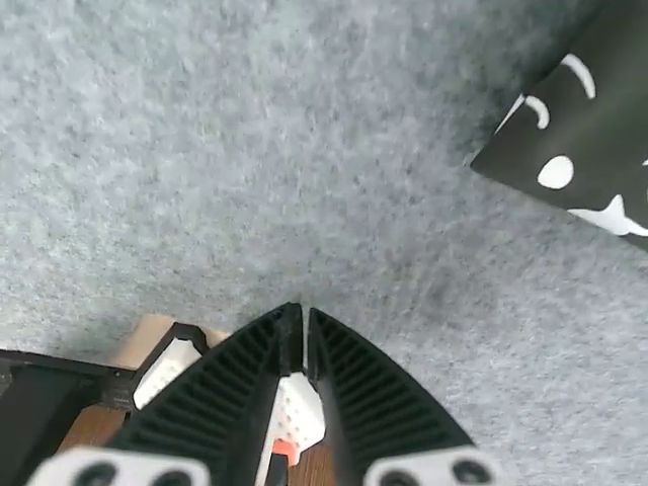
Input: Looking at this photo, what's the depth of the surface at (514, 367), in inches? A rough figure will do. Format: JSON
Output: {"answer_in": 9}
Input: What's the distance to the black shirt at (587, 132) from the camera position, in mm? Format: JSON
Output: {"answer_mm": 134}
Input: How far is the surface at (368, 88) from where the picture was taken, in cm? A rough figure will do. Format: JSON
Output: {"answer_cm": 15}
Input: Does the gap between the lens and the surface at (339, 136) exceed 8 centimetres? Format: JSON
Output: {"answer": true}
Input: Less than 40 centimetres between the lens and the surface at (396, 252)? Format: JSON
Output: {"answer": true}
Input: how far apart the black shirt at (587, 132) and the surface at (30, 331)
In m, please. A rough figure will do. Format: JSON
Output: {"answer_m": 0.29}
